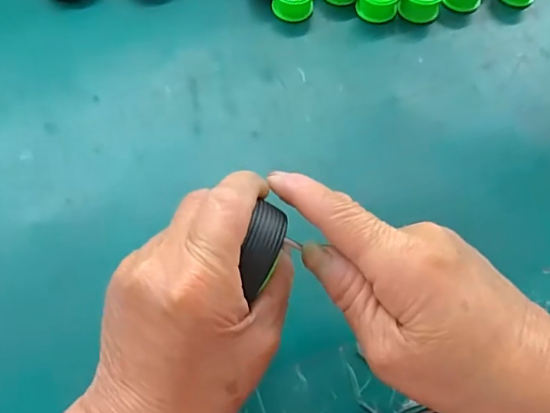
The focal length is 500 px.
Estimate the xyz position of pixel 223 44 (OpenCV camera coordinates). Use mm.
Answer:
(-40, -128, 387)

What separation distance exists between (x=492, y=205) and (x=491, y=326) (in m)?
0.169

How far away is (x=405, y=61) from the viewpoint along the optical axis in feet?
1.248

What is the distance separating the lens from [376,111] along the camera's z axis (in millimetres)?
359

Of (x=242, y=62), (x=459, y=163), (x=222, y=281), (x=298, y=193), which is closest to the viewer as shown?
(x=222, y=281)

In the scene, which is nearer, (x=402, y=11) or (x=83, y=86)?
(x=83, y=86)

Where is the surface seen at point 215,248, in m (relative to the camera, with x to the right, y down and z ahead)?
(-0.021, 0.015, 0.179)

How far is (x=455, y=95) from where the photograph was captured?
36.2 centimetres

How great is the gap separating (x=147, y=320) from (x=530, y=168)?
27.3cm

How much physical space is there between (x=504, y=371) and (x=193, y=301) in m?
0.108

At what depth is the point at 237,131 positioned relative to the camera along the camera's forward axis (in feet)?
1.146

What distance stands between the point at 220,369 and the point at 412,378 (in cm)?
6.9

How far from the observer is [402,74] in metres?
0.373

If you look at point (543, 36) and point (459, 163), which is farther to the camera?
point (543, 36)

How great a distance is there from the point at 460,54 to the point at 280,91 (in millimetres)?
146

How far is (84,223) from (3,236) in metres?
0.048

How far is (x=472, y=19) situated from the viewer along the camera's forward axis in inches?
16.15

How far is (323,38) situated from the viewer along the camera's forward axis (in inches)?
15.47

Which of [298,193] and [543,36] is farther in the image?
[543,36]

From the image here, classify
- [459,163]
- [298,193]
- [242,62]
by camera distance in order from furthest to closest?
1. [242,62]
2. [459,163]
3. [298,193]

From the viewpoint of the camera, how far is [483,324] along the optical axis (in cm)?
17.2

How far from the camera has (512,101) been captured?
359mm

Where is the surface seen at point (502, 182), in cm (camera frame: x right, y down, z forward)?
(15.1, -1.6, 32.6)
